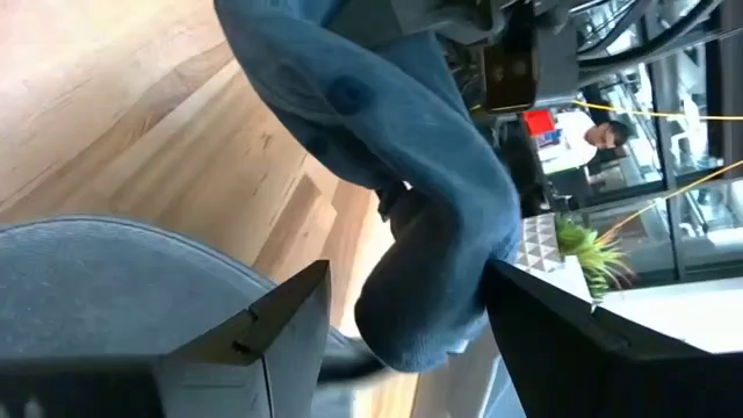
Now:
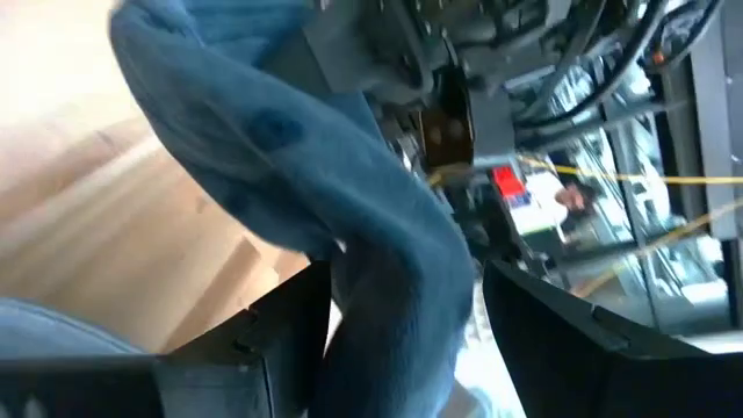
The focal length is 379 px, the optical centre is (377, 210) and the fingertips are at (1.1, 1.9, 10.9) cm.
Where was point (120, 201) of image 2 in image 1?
[200, 138]
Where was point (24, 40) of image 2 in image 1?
out of view
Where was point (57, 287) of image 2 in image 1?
[161, 215]
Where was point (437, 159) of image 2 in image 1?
[497, 99]
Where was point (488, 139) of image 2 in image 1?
[552, 80]
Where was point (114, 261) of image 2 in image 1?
[199, 197]
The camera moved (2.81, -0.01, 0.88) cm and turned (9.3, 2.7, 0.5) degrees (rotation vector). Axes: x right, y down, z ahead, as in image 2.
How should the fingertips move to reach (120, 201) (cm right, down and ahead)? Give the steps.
Match in image 1: (200, 138)
Lens distortion: small
Corrected for the turn = (200, 138) rotated by (-9.3, -2.7, -0.5) degrees = (181, 201)
Parallax in x = 181 - 120 = 61 px
Pixels from centre = 181 - 377 = -196 px
Depth = (focal length × move right - pixels from centre × move ahead) / parallax = (379 × 2.81 - (-196) × 0.88) / 61 = (1064.99 - (-172.48)) / 61 = 1237.47 / 61 = 20.3 cm
Right of the camera ≈ -14.0 cm
Down from the camera ≈ -0.5 cm
From the fingertips = (right, down, depth) - fingertips = (-14.0, -0.5, 20.3) - (1.1, 1.9, 10.9) = (-15.1, -2.4, 9.4) cm
Between the fingers? no
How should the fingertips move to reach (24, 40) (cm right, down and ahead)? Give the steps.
Match in image 1: out of view, so can't triangulate
Depth by eye ≈ 18.8 cm
Right of the camera ≈ -17.7 cm
Down from the camera ≈ -8.6 cm
From the fingertips = (right, down, depth) - fingertips = (-17.7, -8.6, 18.8) - (1.1, 1.9, 10.9) = (-18.8, -10.5, 7.9) cm
Between the fingers? no
